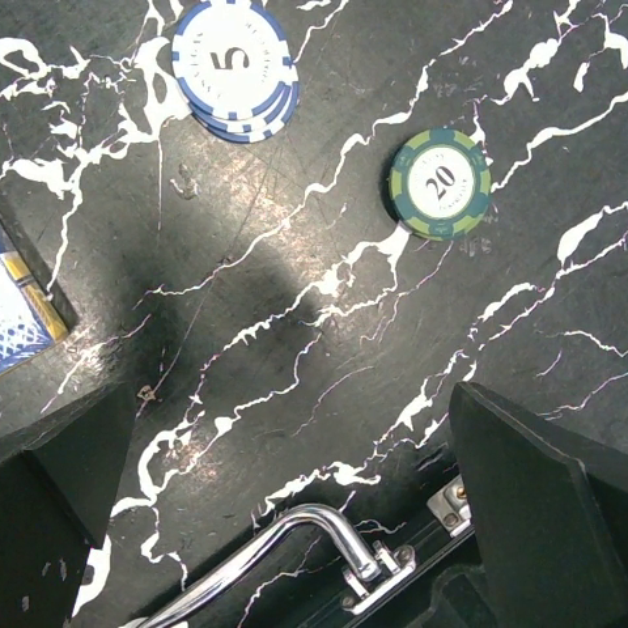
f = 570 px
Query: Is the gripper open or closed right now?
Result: The gripper is open.
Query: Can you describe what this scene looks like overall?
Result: The camera looks down on a dark, marble-patterned surface with white veins. Poker chips rest near the top, and part of a blue, white and gold item shows at the left edge. A shiny metal handle on a dark object is at the bottom, between two dark gripper fingers.
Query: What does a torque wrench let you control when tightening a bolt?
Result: How tightly it is turned
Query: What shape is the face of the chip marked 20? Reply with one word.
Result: Round
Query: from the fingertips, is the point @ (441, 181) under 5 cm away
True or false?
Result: False
